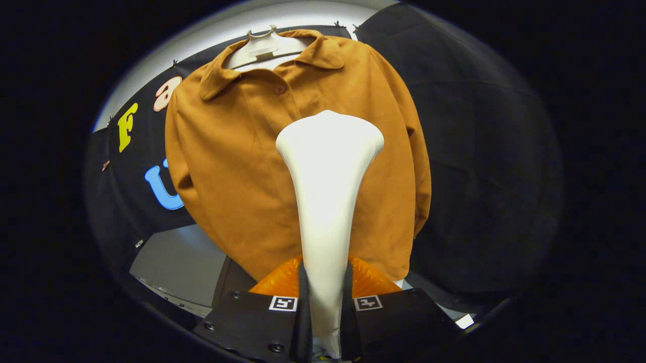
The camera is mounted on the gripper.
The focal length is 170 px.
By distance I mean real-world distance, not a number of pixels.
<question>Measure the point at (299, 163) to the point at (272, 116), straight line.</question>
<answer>~13.6 centimeters</answer>
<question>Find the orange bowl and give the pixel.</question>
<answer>not visible</answer>
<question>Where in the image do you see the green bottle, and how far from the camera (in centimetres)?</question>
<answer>not in view</answer>
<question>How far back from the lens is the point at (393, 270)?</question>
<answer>~31.2 centimeters</answer>
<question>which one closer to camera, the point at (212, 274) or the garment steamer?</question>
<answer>the garment steamer</answer>
